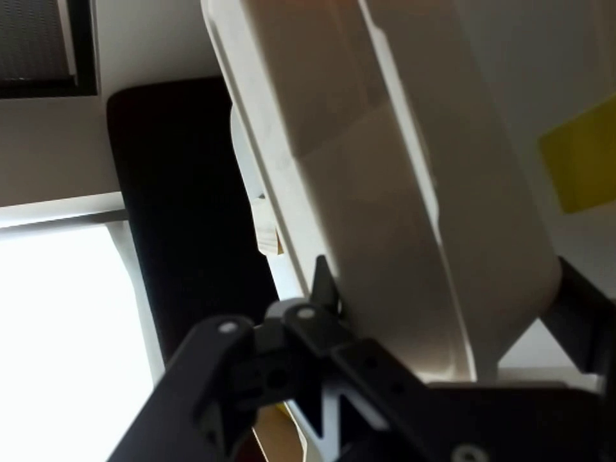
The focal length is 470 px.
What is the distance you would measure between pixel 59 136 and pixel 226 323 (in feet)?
4.179

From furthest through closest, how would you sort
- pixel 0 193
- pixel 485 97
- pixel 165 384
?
pixel 0 193
pixel 485 97
pixel 165 384

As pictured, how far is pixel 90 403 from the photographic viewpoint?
3.958ft

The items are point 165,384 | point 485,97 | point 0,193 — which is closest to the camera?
point 165,384

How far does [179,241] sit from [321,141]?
3.320ft

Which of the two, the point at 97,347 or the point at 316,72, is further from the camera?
the point at 97,347

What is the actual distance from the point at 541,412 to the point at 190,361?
0.236 feet

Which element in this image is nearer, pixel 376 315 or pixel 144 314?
pixel 376 315

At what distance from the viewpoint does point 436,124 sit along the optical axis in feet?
0.413

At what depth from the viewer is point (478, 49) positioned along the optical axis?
0.704 feet

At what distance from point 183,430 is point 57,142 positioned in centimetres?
129.5

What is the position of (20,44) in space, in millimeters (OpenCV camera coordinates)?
(-597, -390, 1046)

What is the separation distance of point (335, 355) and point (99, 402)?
128.9cm

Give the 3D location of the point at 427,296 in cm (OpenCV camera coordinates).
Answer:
(3.4, 1.9, 13.2)

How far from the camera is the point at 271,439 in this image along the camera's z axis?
48.6 cm

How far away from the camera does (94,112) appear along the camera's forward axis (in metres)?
1.254

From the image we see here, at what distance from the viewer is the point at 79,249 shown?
1.286 metres

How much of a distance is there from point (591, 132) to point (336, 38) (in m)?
0.086

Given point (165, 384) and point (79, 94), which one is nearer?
point (165, 384)

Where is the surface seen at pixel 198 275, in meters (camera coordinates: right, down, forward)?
(-0.246, 0.101, 1.097)

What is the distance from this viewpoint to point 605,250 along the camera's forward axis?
0.176m

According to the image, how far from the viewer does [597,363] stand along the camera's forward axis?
12.1 cm

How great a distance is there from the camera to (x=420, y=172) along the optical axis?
0.128m
